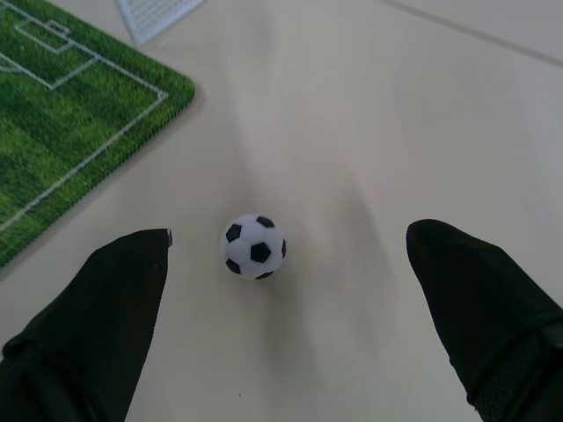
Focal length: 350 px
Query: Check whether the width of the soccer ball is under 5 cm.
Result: Yes
